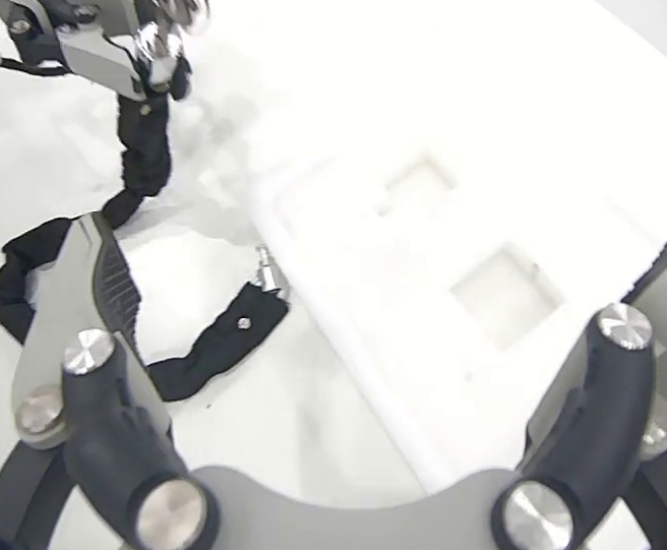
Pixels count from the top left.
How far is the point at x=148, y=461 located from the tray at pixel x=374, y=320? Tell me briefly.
It comes to 22.9 centimeters.

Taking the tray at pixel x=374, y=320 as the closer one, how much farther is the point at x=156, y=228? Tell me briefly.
Close to 9.4 centimeters.

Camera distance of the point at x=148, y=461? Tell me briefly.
About 7.2 centimeters.

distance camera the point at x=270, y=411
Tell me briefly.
Around 33.1 centimeters.

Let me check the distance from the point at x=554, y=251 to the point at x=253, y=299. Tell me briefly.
About 19.8 centimeters apart.

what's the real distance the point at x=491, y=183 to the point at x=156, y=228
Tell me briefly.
approx 25.6 centimeters

